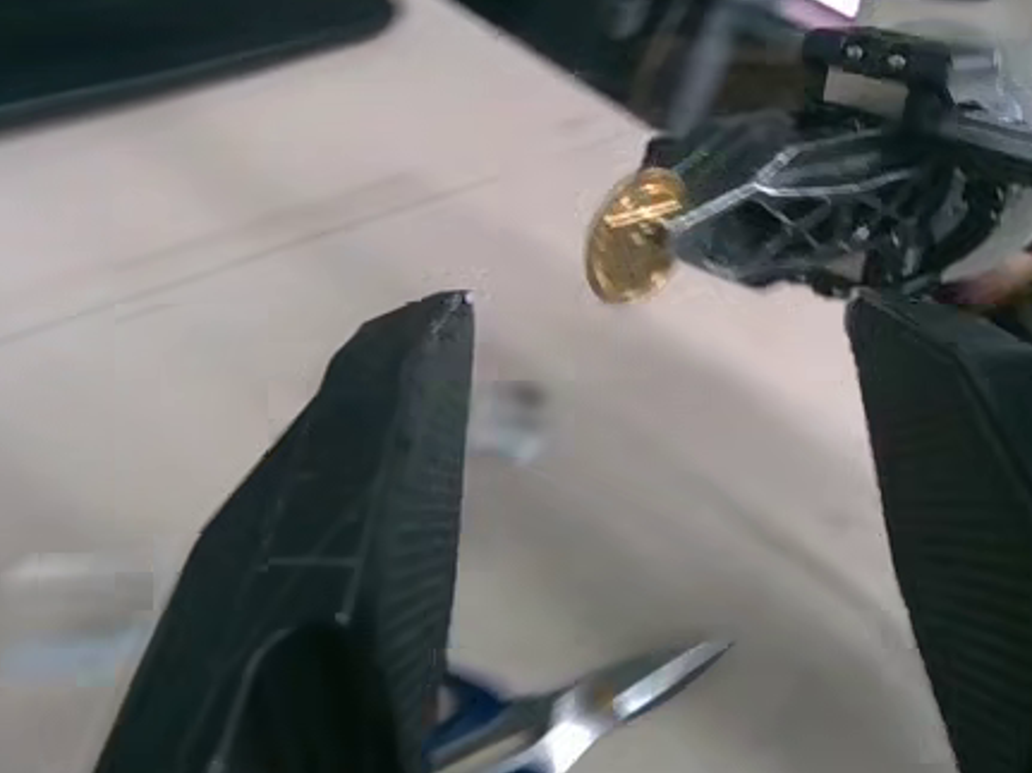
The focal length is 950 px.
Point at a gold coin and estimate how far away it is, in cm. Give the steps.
Position in the image: (630, 259)
Edge pixels: (620, 303), (647, 169)
Apparent size = √((647 − 620)² + (303 − 169)²) = 137 px
Actual size ≈ 2.3 cm
Depth = focal length × actual size / apparent size = 950 × 2.3 / 137 = 15.9 cm
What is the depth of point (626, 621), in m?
0.337
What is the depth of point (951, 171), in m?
0.198
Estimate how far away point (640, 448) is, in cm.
42.0
